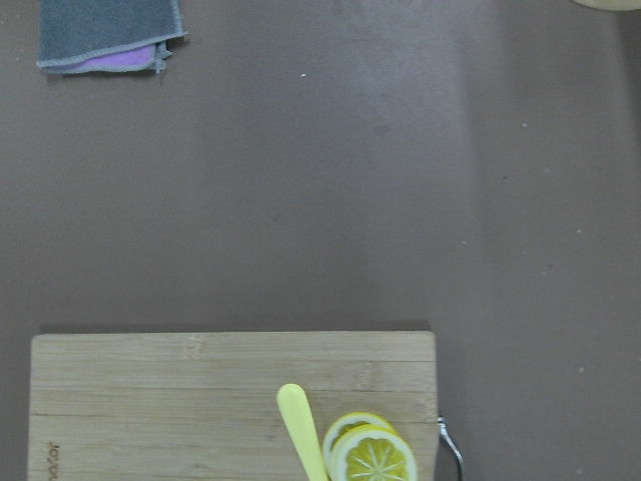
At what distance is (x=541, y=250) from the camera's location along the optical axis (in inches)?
14.07

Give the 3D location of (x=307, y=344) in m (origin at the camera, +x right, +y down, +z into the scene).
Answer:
(-0.011, 0.081, 0.358)

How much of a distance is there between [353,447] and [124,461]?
18.5 cm

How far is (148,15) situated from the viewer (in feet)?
1.33

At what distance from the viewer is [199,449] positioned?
14.21 inches

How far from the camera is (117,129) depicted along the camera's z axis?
409 millimetres

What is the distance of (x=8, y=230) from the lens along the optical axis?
1.356ft

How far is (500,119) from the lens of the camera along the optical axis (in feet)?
1.21

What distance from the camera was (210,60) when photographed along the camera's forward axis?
40.3 cm

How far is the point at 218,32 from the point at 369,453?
0.36 meters

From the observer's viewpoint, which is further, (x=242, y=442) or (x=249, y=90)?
(x=249, y=90)

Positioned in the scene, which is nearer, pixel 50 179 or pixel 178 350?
pixel 178 350

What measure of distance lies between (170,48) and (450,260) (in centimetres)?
30.2

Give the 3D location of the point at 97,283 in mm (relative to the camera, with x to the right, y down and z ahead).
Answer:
(-193, 38, 400)

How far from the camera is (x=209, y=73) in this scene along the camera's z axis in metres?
0.40

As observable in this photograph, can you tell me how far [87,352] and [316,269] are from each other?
7.89 inches

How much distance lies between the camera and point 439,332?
36.2 centimetres

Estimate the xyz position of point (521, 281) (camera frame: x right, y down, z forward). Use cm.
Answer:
(15.4, 3.2, 35.7)

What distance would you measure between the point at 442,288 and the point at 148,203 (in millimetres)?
256

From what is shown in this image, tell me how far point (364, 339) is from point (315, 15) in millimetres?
273
